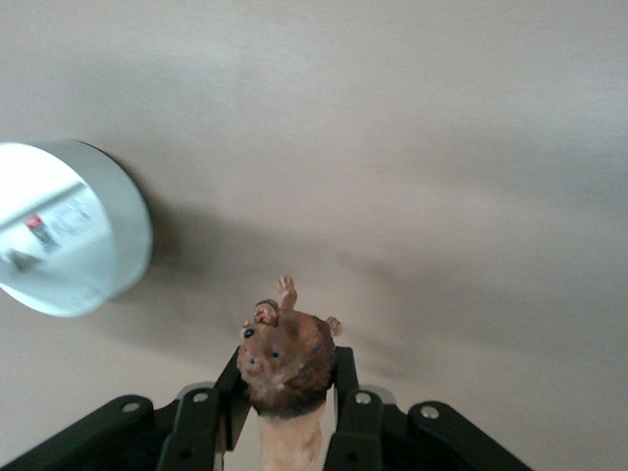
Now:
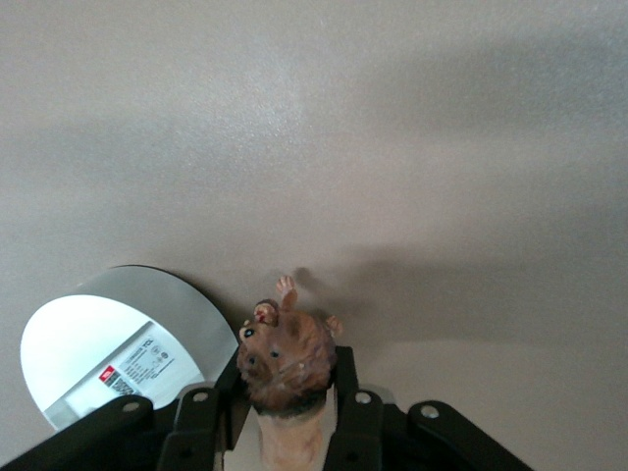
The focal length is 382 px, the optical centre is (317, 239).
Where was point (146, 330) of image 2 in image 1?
[76, 191]
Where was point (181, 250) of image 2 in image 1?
[123, 140]
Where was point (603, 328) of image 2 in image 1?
[416, 277]
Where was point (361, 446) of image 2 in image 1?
on the gripper
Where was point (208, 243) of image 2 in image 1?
[147, 140]
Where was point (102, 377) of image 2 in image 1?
[29, 225]
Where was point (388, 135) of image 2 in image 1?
[299, 92]
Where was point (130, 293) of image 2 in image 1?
[72, 159]
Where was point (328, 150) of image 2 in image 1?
[254, 91]
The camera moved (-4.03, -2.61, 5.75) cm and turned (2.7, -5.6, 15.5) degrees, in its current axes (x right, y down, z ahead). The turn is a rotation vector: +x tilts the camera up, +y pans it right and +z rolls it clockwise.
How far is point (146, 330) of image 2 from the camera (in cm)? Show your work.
Same point in image 1: (76, 191)
Lens distortion: small
Without the rotation = (76, 191) rotated by (-2.7, 5.6, -15.5) degrees = (124, 269)
Disparity in y = 269 - 330 = -61 px
Pixels from centre = 269 - 239 = 30 px
Depth = (focal length · move down - pixels from centre · move ahead) / disparity = (382 · (-2.61) - 30 · 5.75) / (-61) = (-997.02 - 172.5) / (-61) = -1169.52 / (-61) = 19.2 cm
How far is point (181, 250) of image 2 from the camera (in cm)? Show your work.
Same point in image 1: (123, 140)
Lens distortion: small
Without the rotation = (123, 140) rotated by (-2.7, 5.6, -15.5) degrees = (153, 210)
Disparity in y = 210 - 250 = -40 px
Pixels from centre = 210 - 239 = -29 px
Depth = (focal length · move down - pixels from centre · move ahead) / disparity = (382 · (-2.61) - (-29) · 5.75) / (-40) = (-997.02 - (-166.75)) / (-40) = -830.27 / (-40) = 20.8 cm
